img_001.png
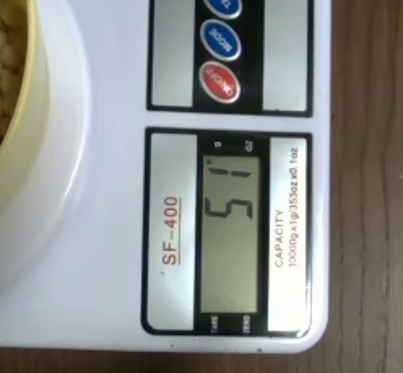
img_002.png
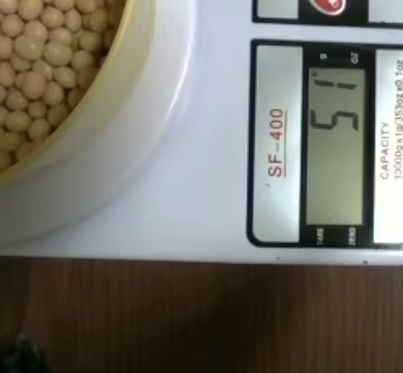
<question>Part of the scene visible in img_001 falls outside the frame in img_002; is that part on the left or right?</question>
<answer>right</answer>
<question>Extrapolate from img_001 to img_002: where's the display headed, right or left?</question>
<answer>right</answer>
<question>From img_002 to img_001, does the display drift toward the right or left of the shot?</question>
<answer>left</answer>
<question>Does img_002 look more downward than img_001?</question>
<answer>yes</answer>
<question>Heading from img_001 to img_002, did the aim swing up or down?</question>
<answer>down</answer>
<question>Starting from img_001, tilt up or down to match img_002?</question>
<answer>down</answer>
